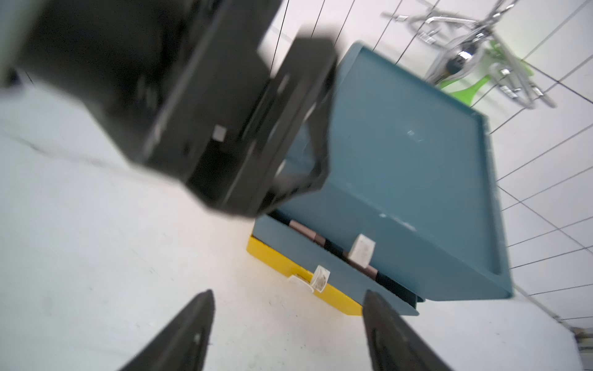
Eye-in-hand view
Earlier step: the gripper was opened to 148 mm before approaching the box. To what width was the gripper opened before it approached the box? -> The gripper was opened to 148 mm.
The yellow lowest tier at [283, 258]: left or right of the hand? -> left
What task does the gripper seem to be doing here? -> Opening or closing a latched box
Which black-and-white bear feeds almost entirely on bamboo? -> The giant panda
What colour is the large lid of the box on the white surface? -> Dark blue-teal
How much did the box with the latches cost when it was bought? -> The photo can't tell us what the box cost.
